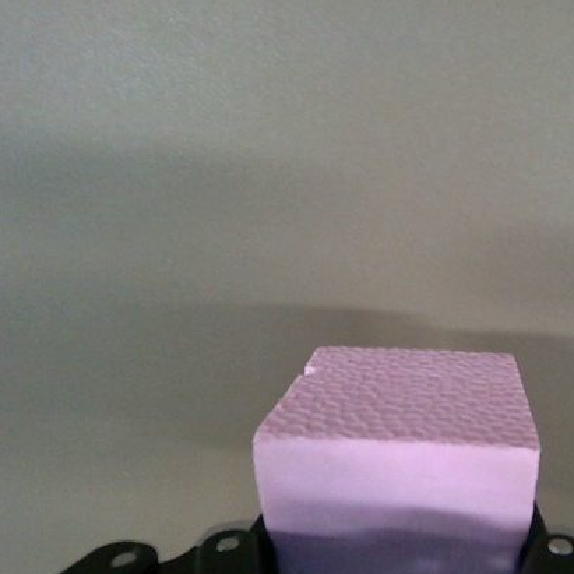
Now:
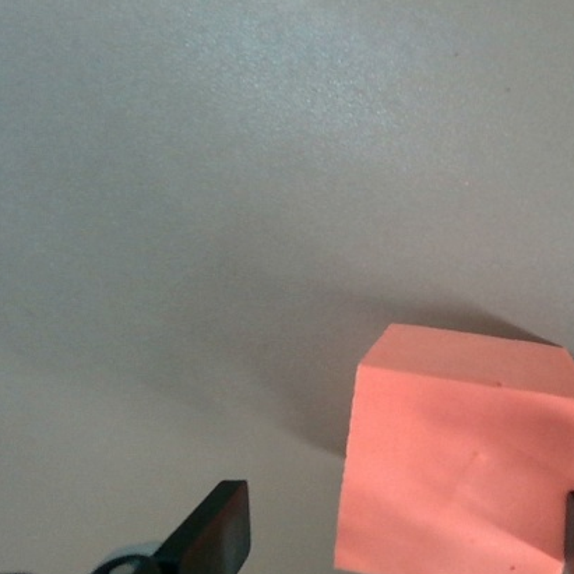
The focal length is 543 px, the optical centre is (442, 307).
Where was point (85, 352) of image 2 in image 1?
out of view
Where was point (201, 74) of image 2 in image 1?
out of view
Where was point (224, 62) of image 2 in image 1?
out of view
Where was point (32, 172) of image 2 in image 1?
out of view
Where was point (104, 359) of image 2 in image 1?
out of view
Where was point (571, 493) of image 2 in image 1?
on the gripper
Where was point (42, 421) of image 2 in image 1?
out of view
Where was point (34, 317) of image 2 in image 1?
out of view
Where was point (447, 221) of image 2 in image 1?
out of view
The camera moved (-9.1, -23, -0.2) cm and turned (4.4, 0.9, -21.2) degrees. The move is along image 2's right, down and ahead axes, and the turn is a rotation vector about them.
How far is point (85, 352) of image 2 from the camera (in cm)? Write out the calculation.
In image 1: out of view, so can't triangulate
Depth ≈ 20.7 cm
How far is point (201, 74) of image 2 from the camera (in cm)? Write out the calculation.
In image 1: out of view, so can't triangulate
Depth ≈ 18.6 cm
